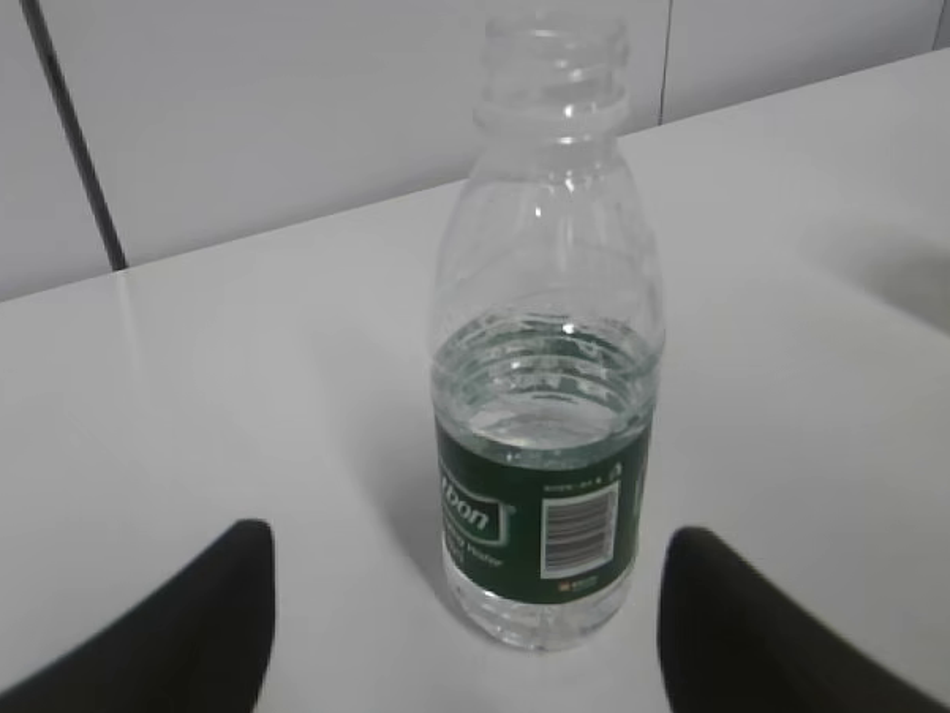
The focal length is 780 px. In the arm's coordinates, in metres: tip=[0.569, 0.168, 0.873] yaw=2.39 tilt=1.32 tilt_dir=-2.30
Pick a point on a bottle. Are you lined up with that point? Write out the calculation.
Bottle: pixel (547, 459)
Spot straight below the gripper: below the image
Offset right in the image ~ 0.015 m
Offset up in the image ~ 0.060 m
Image right, in the arm's axes = (cos(yaw), sin(yaw)) = (cos(2.39), sin(2.39)) = (-0.731, 0.683)
Image up, in the arm's axes = (-sin(yaw), cos(yaw)) = (-0.683, -0.731)
Move = offset right * image right + offset up * image up = 0.015 * (-0.731, 0.683) + 0.060 * (-0.683, -0.731) = (-0.052, -0.034) m
New position = tip + move = (0.569, 0.168) + (-0.052, -0.034) = (0.517, 0.134) m
Length of the move = sqrt((-0.052)**2 + (-0.034)**2) = 0.062 m
Lined up (within 0.02 m)? 0.062 >= 0.02, so no
